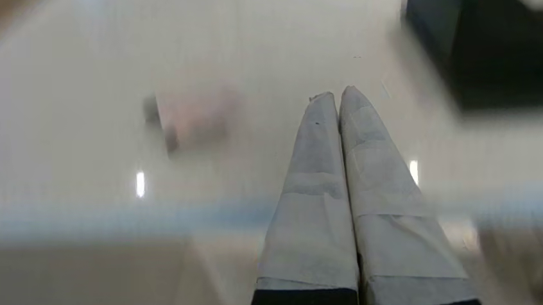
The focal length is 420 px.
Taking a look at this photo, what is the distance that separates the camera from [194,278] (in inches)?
47.72

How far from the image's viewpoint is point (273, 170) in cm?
35.3

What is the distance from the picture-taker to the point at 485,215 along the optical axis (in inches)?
12.20

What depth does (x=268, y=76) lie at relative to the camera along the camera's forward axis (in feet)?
1.494

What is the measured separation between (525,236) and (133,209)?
50.95 inches

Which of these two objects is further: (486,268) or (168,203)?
(486,268)

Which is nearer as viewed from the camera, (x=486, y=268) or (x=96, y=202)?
(x=96, y=202)

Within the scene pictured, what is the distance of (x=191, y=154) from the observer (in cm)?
37.3

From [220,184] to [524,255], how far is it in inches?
47.52

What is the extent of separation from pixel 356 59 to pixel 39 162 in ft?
1.103

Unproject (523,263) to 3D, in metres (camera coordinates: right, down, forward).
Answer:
(0.743, 0.327, 1.190)

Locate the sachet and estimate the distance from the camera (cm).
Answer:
(196, 108), 41.9 cm

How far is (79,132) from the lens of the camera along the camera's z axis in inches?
15.88

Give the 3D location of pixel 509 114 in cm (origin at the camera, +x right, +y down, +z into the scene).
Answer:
(22.8, -3.6, 38.1)

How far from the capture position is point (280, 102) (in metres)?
0.421

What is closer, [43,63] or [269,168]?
[269,168]

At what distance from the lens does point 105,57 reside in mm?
504

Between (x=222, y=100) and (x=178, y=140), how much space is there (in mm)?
69
